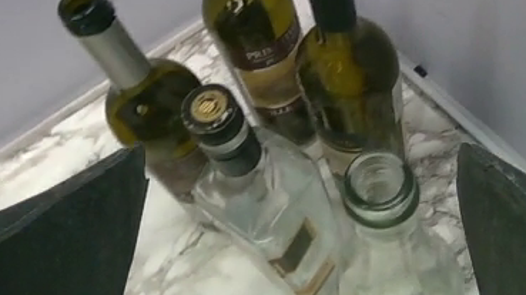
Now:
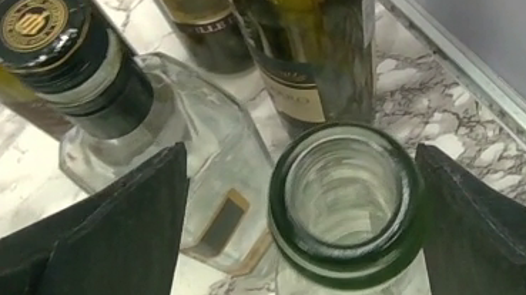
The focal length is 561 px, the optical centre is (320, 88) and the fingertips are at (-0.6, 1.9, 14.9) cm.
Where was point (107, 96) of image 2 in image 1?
[240, 149]
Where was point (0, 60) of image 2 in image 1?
[191, 126]
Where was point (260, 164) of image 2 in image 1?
[324, 206]
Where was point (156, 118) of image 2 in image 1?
[261, 166]
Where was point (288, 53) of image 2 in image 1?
[341, 127]
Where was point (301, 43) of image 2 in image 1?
[350, 119]
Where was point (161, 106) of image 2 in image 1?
[264, 159]
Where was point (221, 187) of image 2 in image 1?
[298, 216]
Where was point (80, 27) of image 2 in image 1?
[233, 108]
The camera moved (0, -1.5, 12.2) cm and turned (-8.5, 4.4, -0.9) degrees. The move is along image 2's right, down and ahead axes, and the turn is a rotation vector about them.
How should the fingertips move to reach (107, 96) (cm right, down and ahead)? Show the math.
In image 1: (240, 149)
Lens distortion: small
Without the rotation = (240, 149) rotated by (8.5, -4.4, 0.9) degrees = (196, 64)
Shift in x = 196 - 107 = 89 px
Pixels from centre = 196 - 320 = -124 px
Depth = (focal length * move right - pixels from centre * move ahead) / shift = (561 * 0 - (-124) * 12.2) / 89 = (0 - (-1512.8)) / 89 = 1512.8 / 89 = 17.0 cm
Right of the camera = (x - centre x) * depth / focal length = (107 - 320) * 17.0 / 561 = -6.5 cm
Down from the camera = (y - centre y) * depth / focal length = (96 - 88) * 17.0 / 561 = 0.2 cm
Offset = (right, down, depth) - fingertips = (-6.5, 0.2, 17.0) - (-0.6, 1.9, 14.9) = (-5.9, -1.7, 2.1) cm
Between the fingers? no
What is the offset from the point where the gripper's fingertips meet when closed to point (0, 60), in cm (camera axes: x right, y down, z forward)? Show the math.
In image 1: (191, 126)
Lens distortion: small
Without the rotation = (191, 126) rotated by (8.5, -4.4, 0.9) degrees = (145, 40)
Shift in x = 145 - 0 = 145 px
Pixels from centre = 145 - 320 = -175 px
Depth = (focal length * move right - pixels from centre * move ahead) / shift = (561 * 0 - (-175) * 12.2) / 145 = (0 - (-2135)) / 145 = 2135 / 145 = 14.7 cm
Right of the camera = (x - centre x) * depth / focal length = (0 - 320) * 14.7 / 561 = -8.4 cm
Down from the camera = (y - centre y) * depth / focal length = (60 - 88) * 14.7 / 561 = -0.7 cm
Offset = (right, down, depth) - fingertips = (-8.4, -0.7, 14.7) - (-0.6, 1.9, 14.9) = (-7.8, -2.6, -0.2) cm
Between the fingers? no
